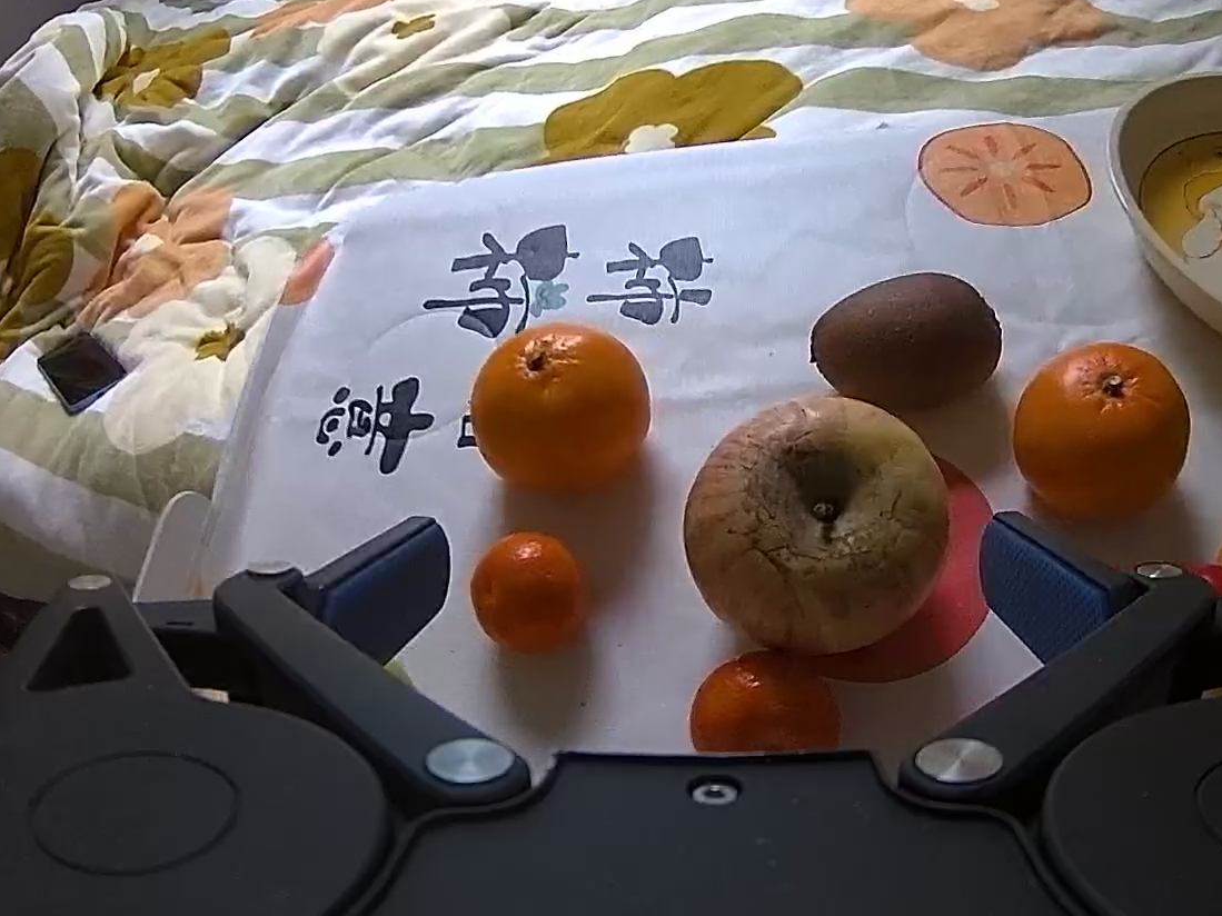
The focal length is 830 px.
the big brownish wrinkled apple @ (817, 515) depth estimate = 207 mm.
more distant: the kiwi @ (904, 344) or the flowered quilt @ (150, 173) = The flowered quilt.
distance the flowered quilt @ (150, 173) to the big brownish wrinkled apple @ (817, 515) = 1037 mm.
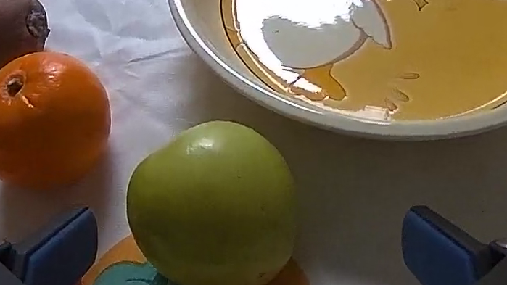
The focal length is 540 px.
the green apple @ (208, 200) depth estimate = 156 mm.
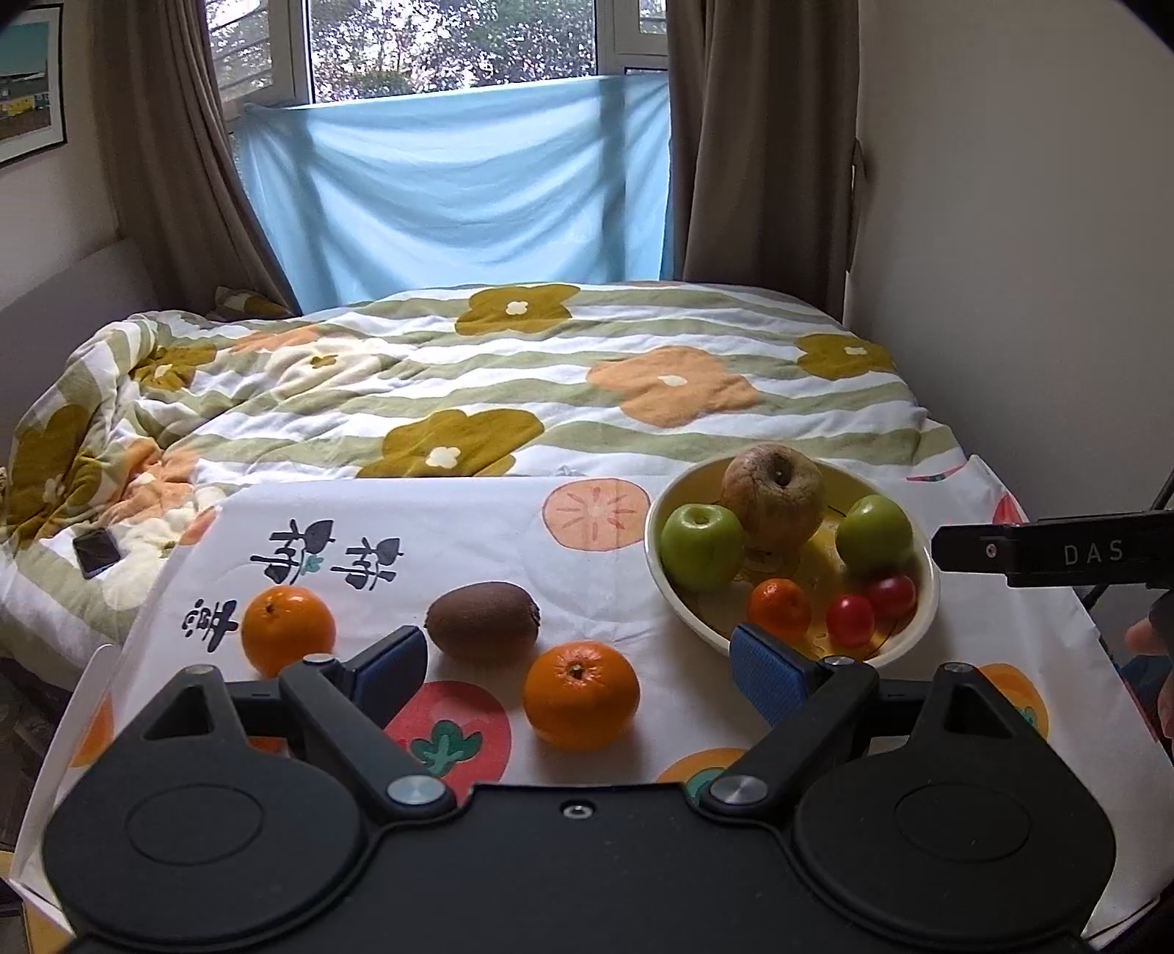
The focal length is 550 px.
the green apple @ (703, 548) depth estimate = 315 mm.
